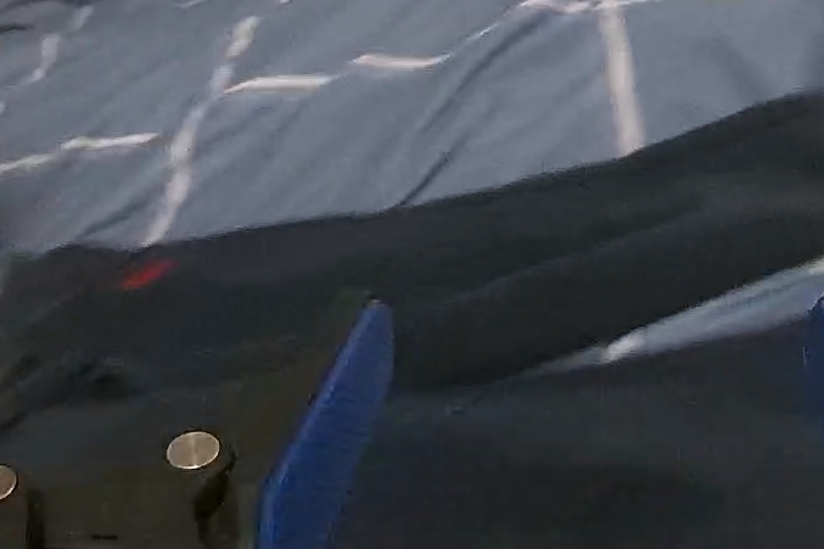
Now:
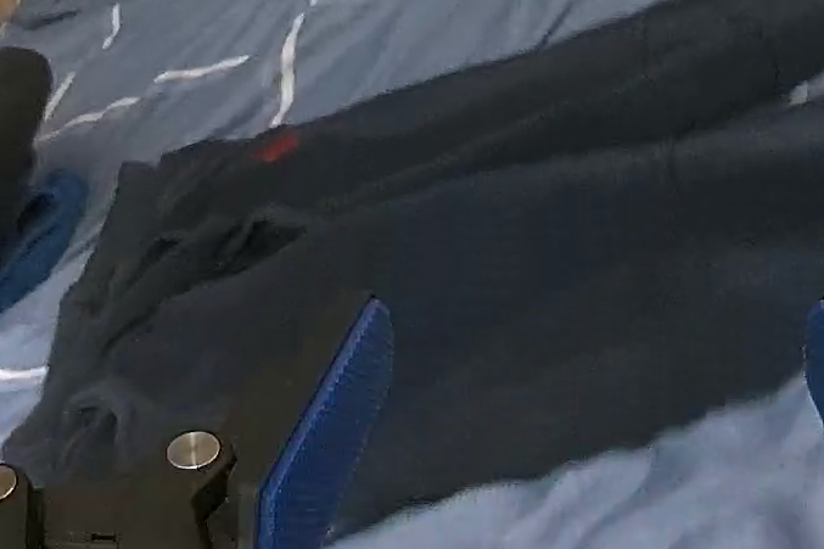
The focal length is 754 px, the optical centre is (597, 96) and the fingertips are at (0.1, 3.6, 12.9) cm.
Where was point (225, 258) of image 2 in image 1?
[83, 390]
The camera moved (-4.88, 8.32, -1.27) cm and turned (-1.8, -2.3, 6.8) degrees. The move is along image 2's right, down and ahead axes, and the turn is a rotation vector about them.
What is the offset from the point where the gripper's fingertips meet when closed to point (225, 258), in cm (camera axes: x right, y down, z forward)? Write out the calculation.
Match in image 1: (83, 390)
Lens distortion: too large to triangulate
Estimated depth ≈ 29.6 cm
Right of the camera ≈ -16.3 cm
Down from the camera ≈ 7.1 cm
Offset = (right, down, depth) − fingertips = (-16.3, 7.1, 29.6) − (0.1, 3.6, 12.9) = (-16.4, 3.5, 16.7) cm
Between the fingers? no
